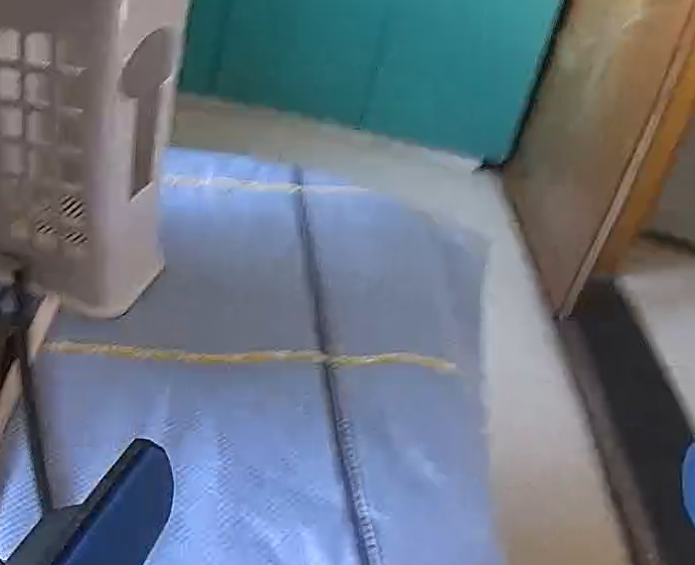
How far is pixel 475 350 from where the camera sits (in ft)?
1.110

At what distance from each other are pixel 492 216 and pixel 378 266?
1202 mm

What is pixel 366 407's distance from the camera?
26.5 centimetres

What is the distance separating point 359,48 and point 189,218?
1308 mm

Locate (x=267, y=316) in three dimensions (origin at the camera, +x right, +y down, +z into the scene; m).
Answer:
(-0.040, 0.017, 0.307)

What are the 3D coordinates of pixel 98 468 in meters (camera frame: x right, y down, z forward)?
(-0.097, 0.070, 0.213)

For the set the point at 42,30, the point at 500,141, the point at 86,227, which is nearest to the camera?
the point at 42,30

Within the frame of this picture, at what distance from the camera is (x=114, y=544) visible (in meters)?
0.087

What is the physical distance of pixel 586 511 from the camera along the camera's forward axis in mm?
804

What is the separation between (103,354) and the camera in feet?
0.864

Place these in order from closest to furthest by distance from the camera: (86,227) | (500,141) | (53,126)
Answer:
(53,126) → (86,227) → (500,141)

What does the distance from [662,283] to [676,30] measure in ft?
2.589

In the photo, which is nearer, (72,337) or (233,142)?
(72,337)

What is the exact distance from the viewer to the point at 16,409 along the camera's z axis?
225 millimetres

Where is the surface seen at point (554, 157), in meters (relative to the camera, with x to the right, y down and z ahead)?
(0.480, -0.294, 1.353)

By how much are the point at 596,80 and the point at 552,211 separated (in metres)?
0.308

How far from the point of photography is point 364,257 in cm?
36.4

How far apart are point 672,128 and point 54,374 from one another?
3.959ft

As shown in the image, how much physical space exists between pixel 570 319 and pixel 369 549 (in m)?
1.076

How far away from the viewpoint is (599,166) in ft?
3.597

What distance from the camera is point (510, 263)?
4.359 feet

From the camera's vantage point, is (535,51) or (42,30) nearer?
(42,30)

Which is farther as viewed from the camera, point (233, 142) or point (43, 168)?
point (233, 142)
